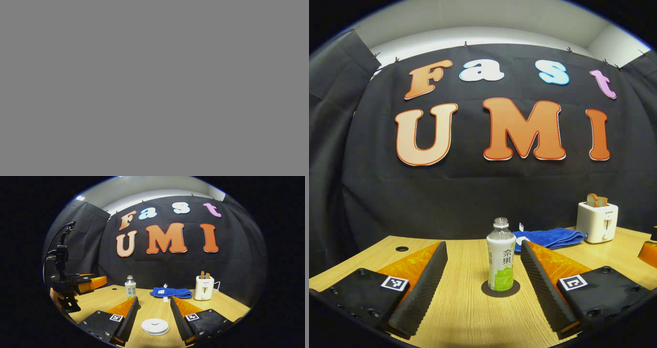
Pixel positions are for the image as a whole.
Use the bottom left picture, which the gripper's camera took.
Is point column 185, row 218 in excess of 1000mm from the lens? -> no
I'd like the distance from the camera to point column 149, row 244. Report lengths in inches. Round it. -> 28in
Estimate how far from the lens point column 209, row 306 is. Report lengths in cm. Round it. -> 28cm
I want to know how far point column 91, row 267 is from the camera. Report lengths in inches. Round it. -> 33in
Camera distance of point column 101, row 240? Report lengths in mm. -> 1001mm
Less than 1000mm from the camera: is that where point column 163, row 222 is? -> yes
